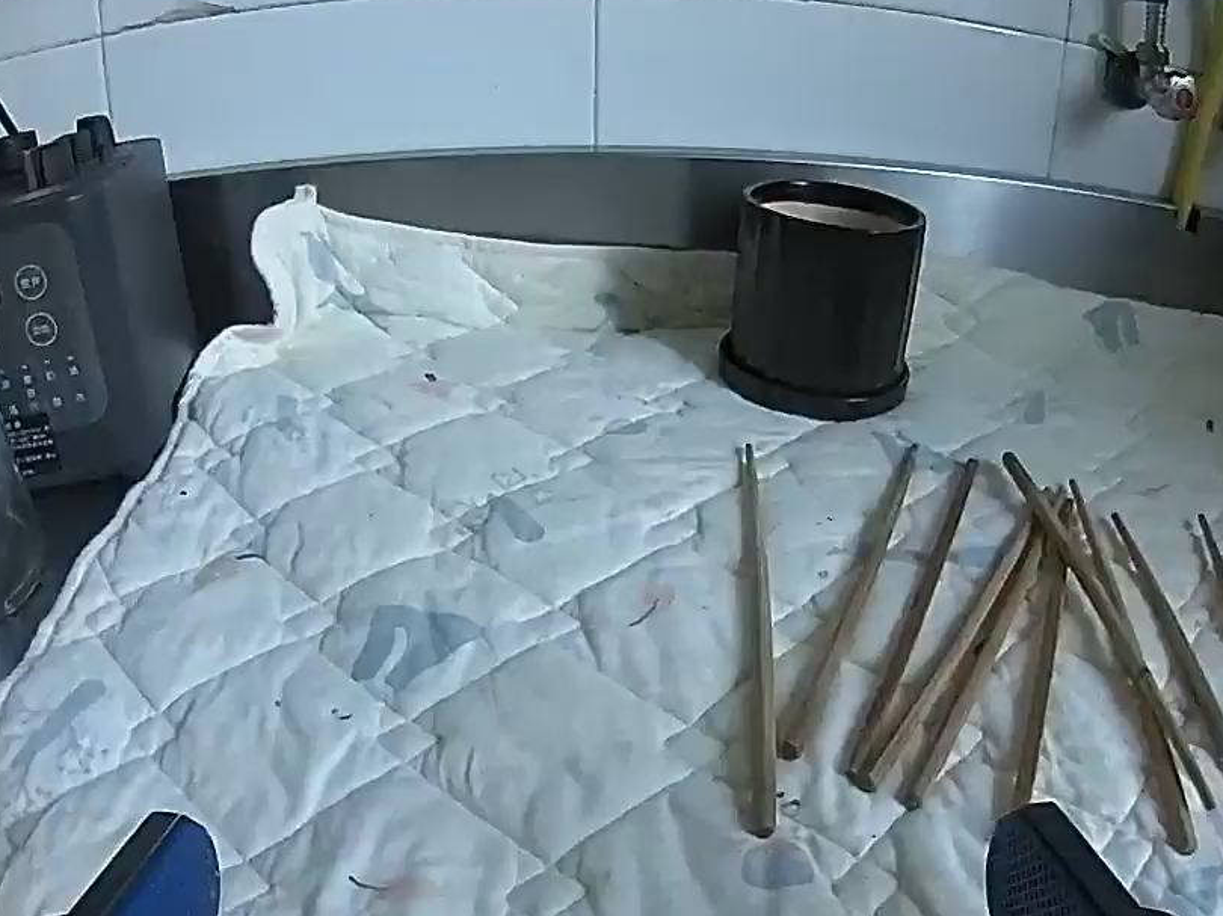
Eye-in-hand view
Across, is the black round holder bigger than 13 centimeters? Answer: no
distance camera the wooden chopstick at [802, 723]
Measure in cm. Answer: approximately 31.3 centimeters
